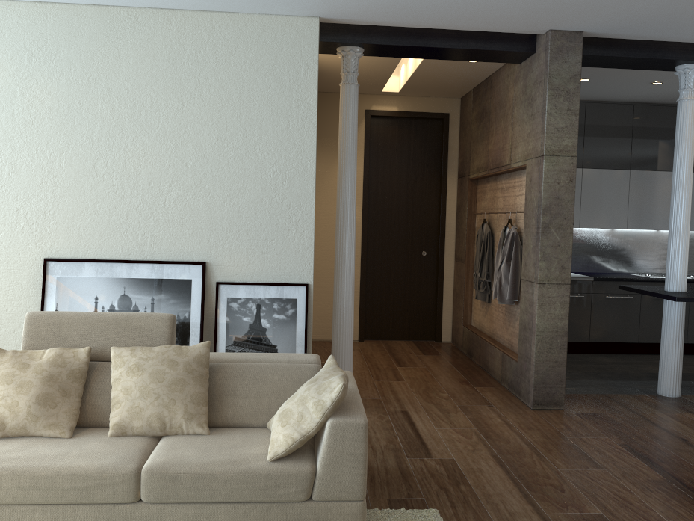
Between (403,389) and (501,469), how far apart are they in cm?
190

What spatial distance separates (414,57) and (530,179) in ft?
4.75

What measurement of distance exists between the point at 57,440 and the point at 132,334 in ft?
2.13

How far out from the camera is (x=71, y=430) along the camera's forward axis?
3.24 metres

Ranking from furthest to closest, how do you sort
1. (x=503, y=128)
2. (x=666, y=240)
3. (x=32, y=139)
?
1. (x=666, y=240)
2. (x=503, y=128)
3. (x=32, y=139)

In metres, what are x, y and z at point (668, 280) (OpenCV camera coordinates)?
(2.85, 0.18, 5.79)

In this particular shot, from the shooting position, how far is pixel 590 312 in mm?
7627

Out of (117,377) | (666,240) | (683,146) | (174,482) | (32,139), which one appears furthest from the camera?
(666,240)

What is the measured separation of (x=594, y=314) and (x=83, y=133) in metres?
5.73

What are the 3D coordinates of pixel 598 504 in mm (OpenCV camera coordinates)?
(1352, 1308, 3514)

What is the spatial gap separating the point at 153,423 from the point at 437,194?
18.2 ft

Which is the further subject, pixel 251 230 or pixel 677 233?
pixel 677 233

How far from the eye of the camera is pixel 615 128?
7932 mm

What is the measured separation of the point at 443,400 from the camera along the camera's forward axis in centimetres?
552

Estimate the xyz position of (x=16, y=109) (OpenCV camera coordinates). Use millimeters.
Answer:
(-2410, -1101, 4904)

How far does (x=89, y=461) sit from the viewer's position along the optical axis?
2.96 metres

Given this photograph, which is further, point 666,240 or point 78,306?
point 666,240

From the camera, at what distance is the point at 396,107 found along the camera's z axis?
7988 millimetres

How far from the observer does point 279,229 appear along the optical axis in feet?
16.7

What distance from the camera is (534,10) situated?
4669 millimetres

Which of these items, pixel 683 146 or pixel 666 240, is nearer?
pixel 683 146

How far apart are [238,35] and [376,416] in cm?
304

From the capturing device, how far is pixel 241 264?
200 inches
